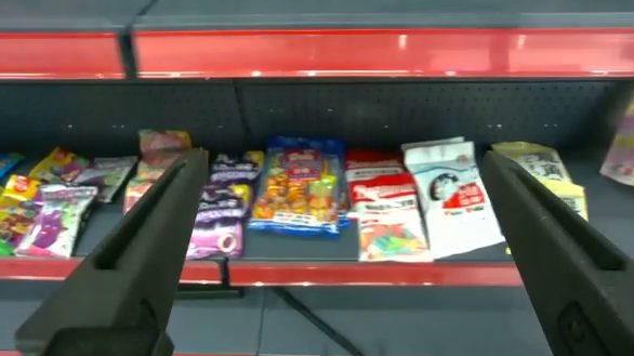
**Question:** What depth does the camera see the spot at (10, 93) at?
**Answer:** Its depth is about 71.2 centimeters.

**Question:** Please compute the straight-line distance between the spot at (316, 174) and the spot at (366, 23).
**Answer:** Straight line: 40.5 centimeters.

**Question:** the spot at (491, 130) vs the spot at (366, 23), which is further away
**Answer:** The spot at (491, 130) is farther.

